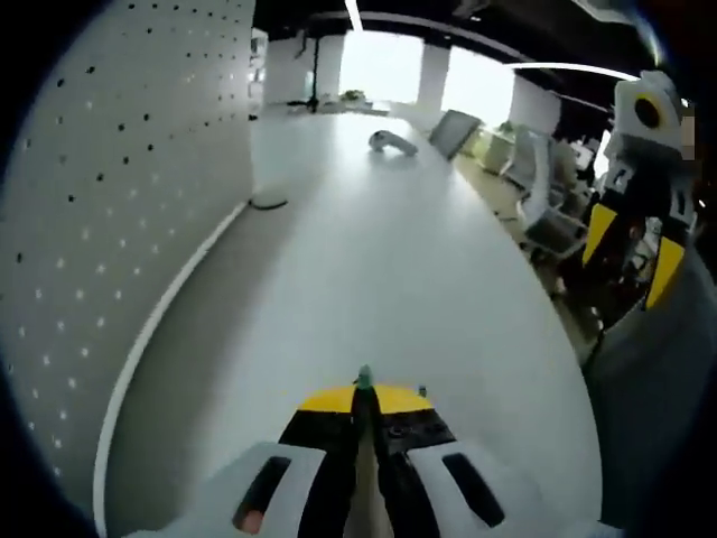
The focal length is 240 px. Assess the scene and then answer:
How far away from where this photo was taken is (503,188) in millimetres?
2952

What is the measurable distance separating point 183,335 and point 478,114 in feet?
19.191

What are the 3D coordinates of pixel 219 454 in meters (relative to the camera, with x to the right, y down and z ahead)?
(-0.082, 0.104, 0.088)

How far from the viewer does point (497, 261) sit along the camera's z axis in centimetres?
24.4

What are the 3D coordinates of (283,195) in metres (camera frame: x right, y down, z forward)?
(-0.110, -0.111, 0.313)

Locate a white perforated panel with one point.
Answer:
(101,224)

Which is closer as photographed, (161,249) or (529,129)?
(161,249)

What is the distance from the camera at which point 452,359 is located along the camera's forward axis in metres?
0.153

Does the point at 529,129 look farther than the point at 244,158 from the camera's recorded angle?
Yes

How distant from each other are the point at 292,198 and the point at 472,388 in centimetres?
30.3

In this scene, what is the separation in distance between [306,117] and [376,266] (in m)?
1.373

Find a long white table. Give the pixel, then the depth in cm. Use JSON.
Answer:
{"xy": [381, 280], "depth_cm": 20.6}

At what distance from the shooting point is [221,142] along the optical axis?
7.90 inches

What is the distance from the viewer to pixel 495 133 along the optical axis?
3.220 metres

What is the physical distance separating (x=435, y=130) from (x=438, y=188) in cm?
67.3

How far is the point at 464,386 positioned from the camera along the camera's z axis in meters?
0.137

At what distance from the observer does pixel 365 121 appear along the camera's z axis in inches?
41.87

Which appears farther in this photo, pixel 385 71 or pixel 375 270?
pixel 385 71

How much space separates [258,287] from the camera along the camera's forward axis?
18.7 centimetres
